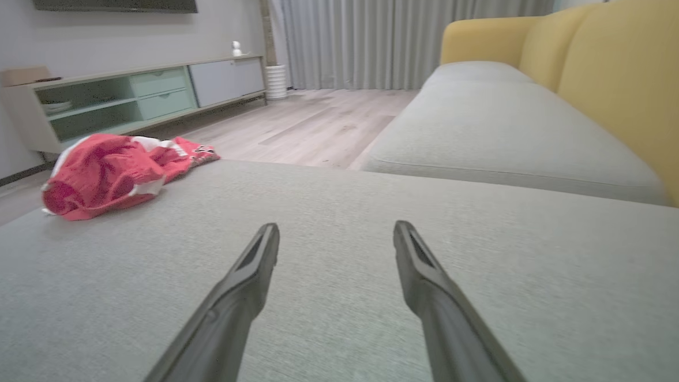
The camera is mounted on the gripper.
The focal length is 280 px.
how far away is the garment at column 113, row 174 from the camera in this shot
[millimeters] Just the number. 371
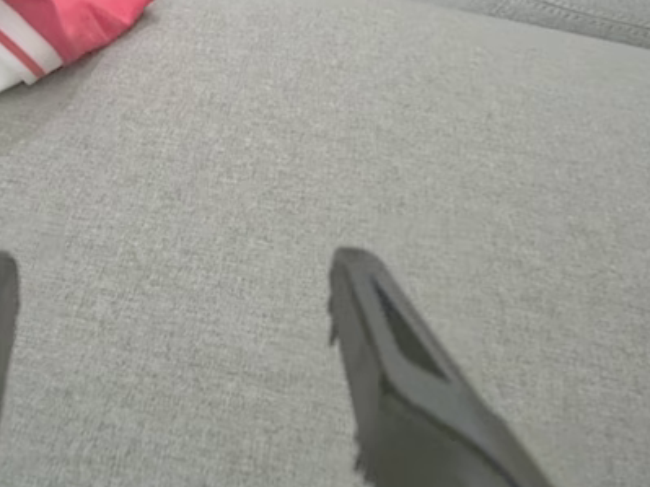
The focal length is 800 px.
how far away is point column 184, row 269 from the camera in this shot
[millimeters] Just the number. 245
